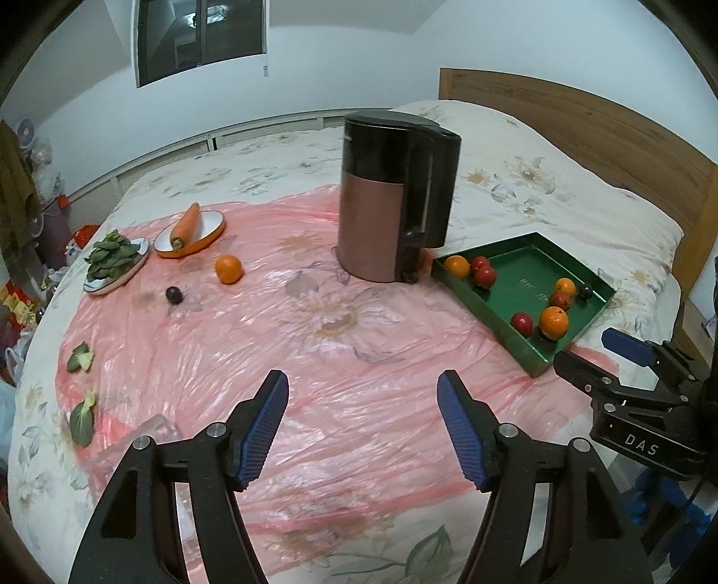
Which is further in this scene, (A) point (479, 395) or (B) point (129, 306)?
(B) point (129, 306)

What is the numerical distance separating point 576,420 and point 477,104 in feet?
5.736

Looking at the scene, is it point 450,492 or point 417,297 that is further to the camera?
point 417,297

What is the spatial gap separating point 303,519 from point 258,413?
154 mm

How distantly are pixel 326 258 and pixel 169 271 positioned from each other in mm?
292

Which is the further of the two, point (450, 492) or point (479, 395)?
point (479, 395)

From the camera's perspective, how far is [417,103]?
109.9 centimetres

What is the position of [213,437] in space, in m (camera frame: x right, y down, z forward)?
(-0.045, 0.041, 0.068)

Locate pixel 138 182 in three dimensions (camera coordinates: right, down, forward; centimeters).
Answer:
(-107.6, -58.5, 91.4)

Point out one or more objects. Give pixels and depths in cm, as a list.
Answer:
- kettle (395, 198): 32.9 cm
- loose orange (228, 268): 37.9 cm

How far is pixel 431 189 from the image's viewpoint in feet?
0.913

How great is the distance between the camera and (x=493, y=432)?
0.073 meters

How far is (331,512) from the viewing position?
0.552ft

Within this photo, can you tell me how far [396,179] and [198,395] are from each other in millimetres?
340

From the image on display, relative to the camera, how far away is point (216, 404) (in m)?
0.243

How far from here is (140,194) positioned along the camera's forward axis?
0.779 metres

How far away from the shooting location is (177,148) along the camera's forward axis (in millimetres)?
1377

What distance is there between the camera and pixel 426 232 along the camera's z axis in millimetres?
312
